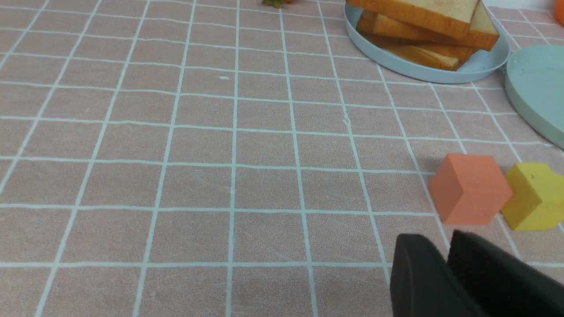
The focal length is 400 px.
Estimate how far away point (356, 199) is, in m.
0.282
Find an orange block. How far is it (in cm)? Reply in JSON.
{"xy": [469, 189], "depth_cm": 25.9}
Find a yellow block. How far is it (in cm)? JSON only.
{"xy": [536, 196], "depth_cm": 26.7}
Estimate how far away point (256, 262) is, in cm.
23.4
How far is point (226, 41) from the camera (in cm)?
40.0
